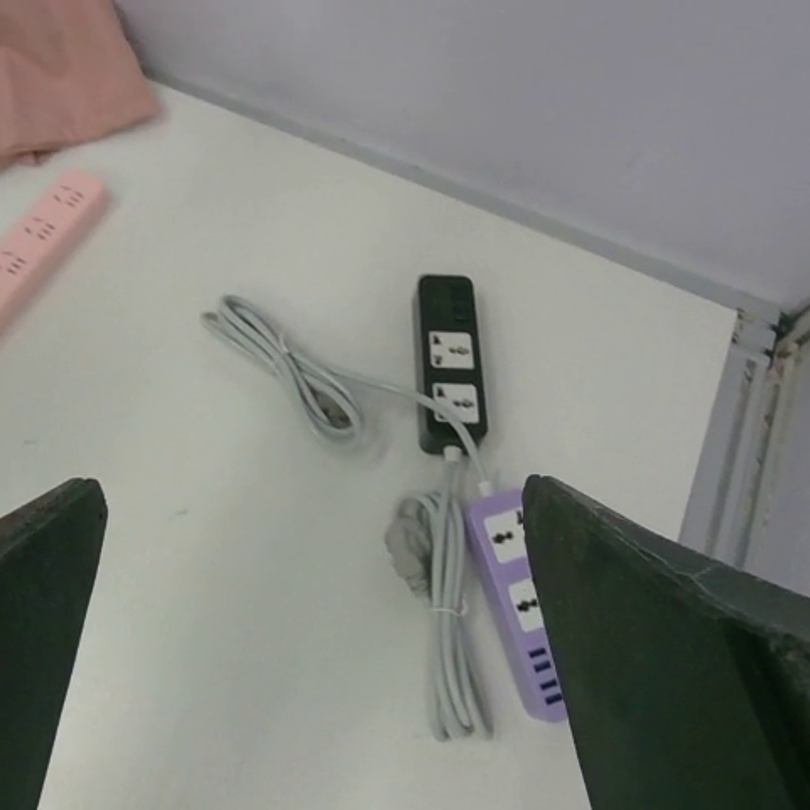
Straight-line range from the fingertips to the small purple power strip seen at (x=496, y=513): 40 centimeters.
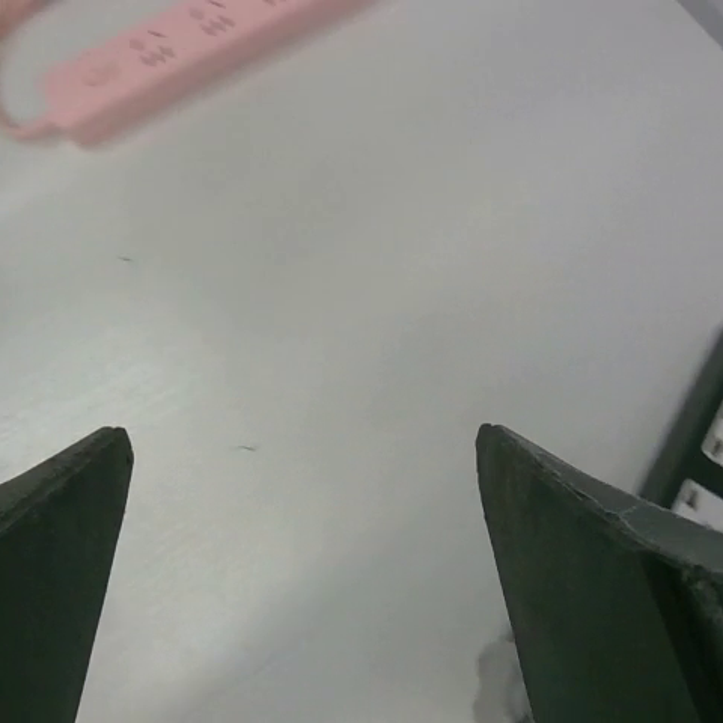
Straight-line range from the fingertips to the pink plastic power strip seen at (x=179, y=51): 33 centimeters.
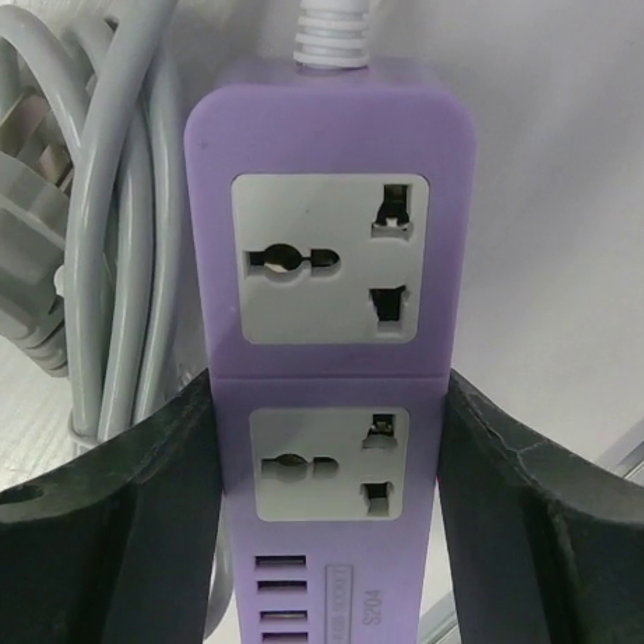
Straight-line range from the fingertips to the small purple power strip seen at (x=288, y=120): 7 centimeters.
